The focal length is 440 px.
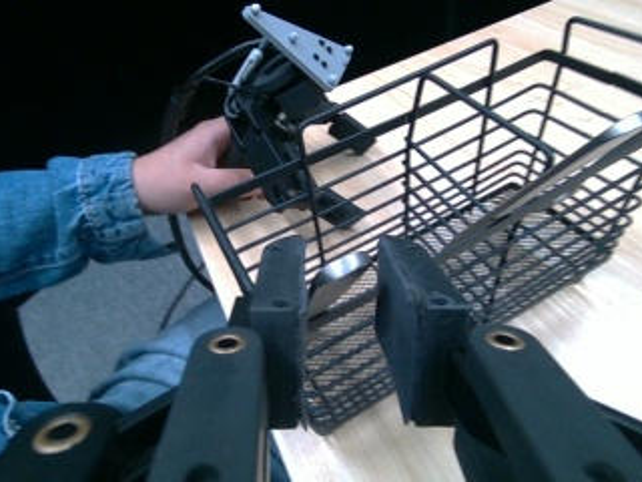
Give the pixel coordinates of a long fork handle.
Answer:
[584,151]

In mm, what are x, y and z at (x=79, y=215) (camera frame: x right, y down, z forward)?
(-189, -20, 334)

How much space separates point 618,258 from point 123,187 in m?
0.356

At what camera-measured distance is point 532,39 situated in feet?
1.606

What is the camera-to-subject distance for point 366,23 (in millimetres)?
1286

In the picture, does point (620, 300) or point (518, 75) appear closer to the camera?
point (620, 300)

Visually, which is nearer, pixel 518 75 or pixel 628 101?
pixel 628 101

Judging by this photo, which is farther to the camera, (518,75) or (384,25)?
(384,25)

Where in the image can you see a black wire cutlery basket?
(442,99)

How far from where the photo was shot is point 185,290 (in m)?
1.147

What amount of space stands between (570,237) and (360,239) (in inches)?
5.64

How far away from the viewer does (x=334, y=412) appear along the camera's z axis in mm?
224

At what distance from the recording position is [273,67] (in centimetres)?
29.0

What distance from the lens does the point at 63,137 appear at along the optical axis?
1.235 meters

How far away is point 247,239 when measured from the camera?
13.69 inches

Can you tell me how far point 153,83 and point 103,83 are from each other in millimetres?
132

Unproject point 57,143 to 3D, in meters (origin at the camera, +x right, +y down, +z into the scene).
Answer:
(-0.771, -0.284, 1.240)

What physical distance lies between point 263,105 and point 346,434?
21.7cm

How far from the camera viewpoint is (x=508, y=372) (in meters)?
0.062
